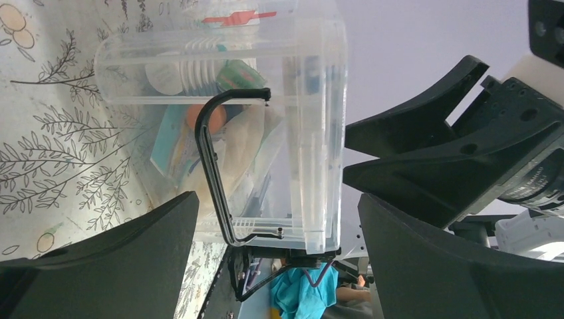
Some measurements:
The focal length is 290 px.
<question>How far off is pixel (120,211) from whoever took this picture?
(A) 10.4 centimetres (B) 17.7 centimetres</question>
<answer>B</answer>
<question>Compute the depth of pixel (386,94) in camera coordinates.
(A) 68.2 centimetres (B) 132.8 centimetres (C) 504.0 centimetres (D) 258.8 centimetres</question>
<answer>A</answer>
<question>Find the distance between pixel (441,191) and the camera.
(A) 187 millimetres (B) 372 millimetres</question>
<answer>A</answer>
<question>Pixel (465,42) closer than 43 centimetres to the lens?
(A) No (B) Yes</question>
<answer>A</answer>
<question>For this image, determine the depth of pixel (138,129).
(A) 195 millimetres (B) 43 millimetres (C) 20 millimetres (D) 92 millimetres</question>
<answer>A</answer>
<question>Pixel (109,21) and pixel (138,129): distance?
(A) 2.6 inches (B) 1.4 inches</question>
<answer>A</answer>
